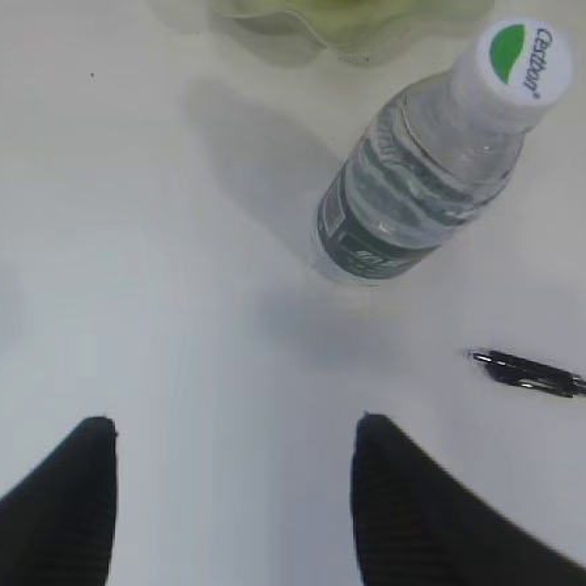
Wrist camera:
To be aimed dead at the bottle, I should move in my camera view up.
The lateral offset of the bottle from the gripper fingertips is 7.2 cm right.
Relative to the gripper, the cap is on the right.
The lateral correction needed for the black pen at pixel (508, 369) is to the right.
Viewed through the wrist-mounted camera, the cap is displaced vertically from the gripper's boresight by 6.4 cm up.
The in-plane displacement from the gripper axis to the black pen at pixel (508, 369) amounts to 14.9 cm right and 9.0 cm down.
